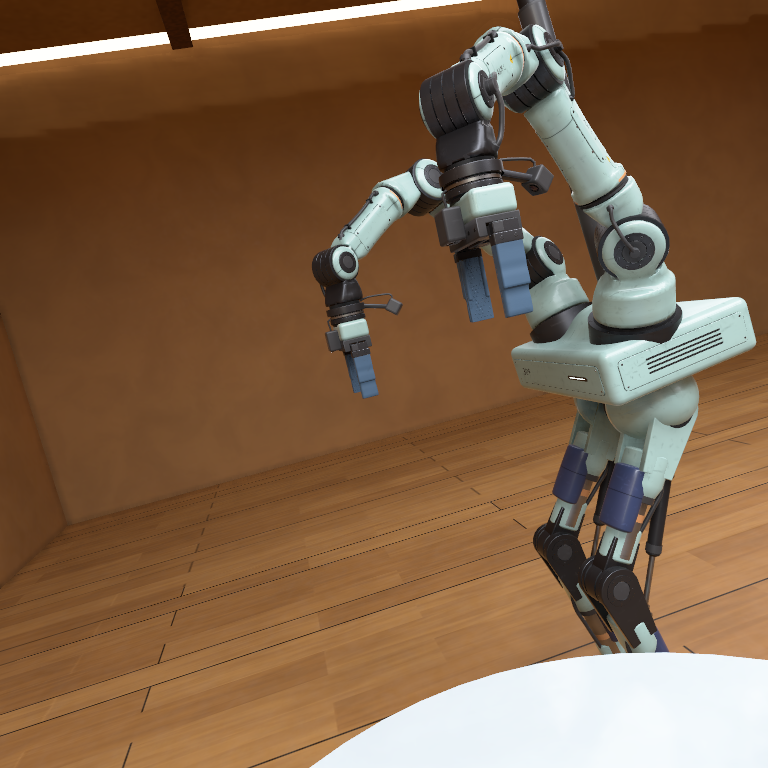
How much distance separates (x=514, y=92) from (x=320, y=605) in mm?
1839

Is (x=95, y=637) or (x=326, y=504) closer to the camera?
(x=95, y=637)

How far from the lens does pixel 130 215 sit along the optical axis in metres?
4.07

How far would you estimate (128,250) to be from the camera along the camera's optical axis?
408.5 centimetres

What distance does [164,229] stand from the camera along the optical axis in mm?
4122

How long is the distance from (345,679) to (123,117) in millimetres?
4031

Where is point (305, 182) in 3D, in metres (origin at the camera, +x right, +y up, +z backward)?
(-0.598, 1.535, -4.293)

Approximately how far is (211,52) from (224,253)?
56.51 inches

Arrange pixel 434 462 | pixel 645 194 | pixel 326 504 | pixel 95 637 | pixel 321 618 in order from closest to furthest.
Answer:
pixel 321 618
pixel 95 637
pixel 326 504
pixel 434 462
pixel 645 194

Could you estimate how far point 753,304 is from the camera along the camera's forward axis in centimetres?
517.1

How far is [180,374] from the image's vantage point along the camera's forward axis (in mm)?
4226

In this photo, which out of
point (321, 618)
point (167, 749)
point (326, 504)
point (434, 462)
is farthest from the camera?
point (434, 462)

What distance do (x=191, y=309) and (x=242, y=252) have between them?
0.57 m

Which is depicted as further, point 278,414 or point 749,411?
point 278,414

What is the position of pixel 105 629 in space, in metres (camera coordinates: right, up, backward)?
(-1.144, -1.008, -2.314)

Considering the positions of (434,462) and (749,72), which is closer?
(434,462)

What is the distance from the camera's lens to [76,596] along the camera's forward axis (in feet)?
9.00

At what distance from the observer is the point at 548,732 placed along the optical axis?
617 millimetres

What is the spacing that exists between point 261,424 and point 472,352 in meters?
1.80

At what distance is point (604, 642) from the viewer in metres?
1.29

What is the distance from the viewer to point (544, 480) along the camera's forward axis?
2.83 metres

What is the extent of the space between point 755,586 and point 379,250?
344.9 centimetres

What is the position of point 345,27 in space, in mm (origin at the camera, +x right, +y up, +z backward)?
(-291, 2695, -4260)
